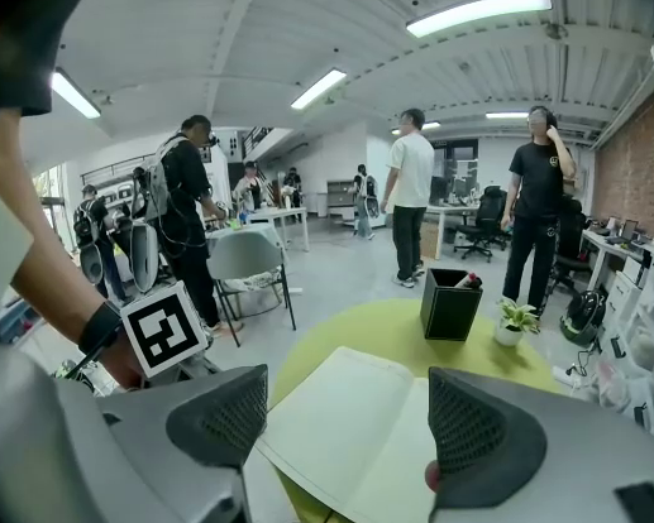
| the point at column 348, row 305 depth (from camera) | 6 feet |
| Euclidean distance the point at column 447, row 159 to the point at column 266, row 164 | 20 feet |
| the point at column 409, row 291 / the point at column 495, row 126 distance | 16 feet |
